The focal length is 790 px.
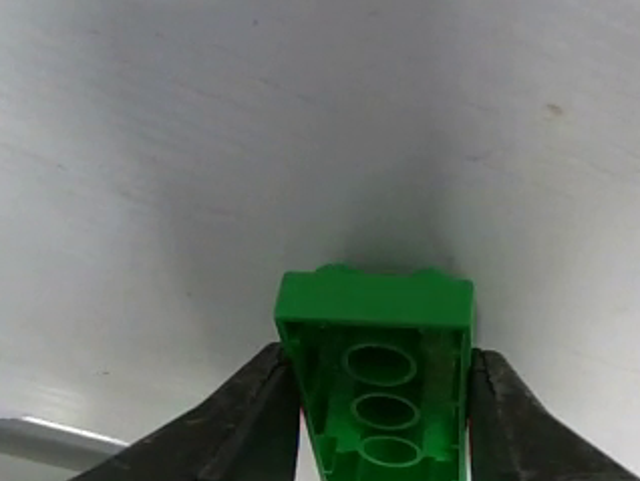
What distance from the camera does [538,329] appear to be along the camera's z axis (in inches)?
5.95

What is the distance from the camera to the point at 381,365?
139 mm

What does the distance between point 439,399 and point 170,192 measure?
0.200 ft

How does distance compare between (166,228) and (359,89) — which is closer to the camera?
(359,89)

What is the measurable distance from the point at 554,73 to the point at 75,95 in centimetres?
7.1

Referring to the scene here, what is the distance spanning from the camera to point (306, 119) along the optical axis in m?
0.122

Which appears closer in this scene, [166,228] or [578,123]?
[578,123]

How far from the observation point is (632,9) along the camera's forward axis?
0.328 ft

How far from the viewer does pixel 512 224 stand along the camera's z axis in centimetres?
13.1

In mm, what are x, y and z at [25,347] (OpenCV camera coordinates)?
(-64, 24, 180)

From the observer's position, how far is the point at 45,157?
0.446 feet

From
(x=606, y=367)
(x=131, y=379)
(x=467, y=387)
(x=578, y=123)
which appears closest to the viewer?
(x=578, y=123)

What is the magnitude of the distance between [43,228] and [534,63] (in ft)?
0.303

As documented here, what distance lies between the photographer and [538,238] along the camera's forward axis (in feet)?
0.436

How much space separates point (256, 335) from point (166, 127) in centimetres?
5.4

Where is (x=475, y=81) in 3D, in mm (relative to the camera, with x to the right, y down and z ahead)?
(22, -23, 112)

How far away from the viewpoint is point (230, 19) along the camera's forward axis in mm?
111

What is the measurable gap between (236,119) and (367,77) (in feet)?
0.073

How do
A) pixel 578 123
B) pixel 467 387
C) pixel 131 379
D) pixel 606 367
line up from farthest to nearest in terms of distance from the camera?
pixel 131 379, pixel 606 367, pixel 467 387, pixel 578 123

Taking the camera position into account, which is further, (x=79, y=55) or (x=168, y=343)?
(x=168, y=343)

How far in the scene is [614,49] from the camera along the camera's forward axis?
10.4cm

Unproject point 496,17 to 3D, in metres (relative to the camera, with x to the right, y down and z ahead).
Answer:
(0.023, -0.030, 0.104)

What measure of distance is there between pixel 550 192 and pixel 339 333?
4.2cm
